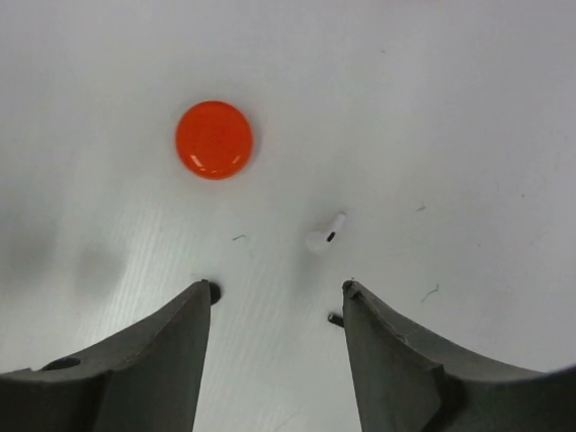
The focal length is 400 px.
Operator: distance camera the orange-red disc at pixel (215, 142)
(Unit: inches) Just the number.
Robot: 9.6
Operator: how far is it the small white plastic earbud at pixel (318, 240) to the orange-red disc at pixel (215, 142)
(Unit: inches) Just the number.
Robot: 3.6
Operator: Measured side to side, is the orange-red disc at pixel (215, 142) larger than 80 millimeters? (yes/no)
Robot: No
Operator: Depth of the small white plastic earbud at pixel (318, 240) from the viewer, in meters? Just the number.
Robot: 0.265
